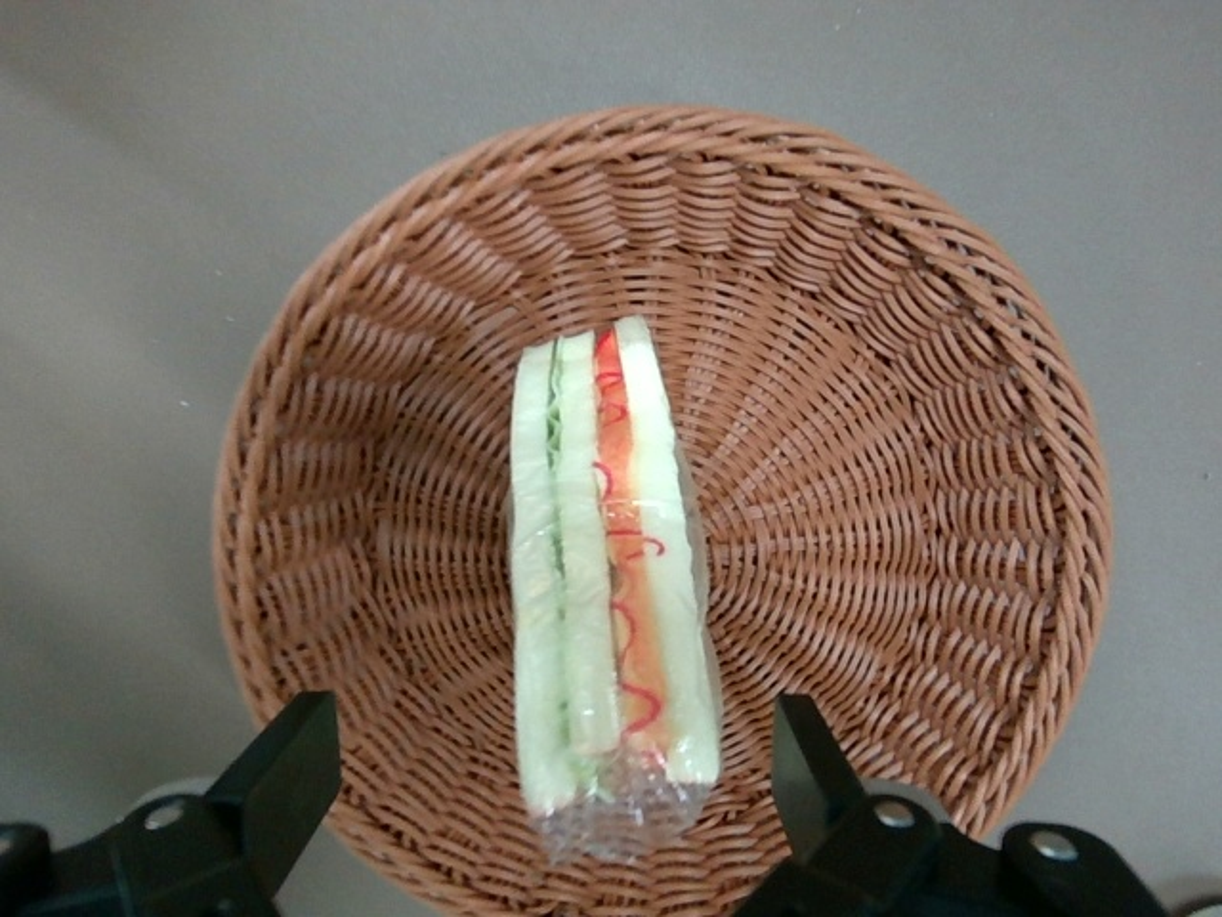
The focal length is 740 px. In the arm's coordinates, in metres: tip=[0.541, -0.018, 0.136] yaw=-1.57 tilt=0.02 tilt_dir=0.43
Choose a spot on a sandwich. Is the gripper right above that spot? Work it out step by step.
Sandwich: at (606, 591)
Where the gripper would land: (566, 673)
Gap right in the image ≈ 0.010 m
Gap up in the image ≈ 0.017 m
Image right, in the arm's axes = (cos(yaw), sin(yaw)) = (cos(-1.57), sin(-1.57)) = (0.001, -1.000)
Image up, in the arm's axes = (-sin(yaw), cos(yaw)) = (1.000, 0.001)
Move = gap right × image right + gap up × image up = 0.010 × (0.001, -1.000) + 0.017 × (1.000, 0.001) = (0.017, -0.010) m
New position = tip + move = (0.541, -0.018) + (0.017, -0.010) = (0.558, -0.028) m
Length of the move = √(0.017² + (-0.010)²) = 0.01972 m
Lined up (within 0.02 m)? 0.01972 < 0.02, so yes
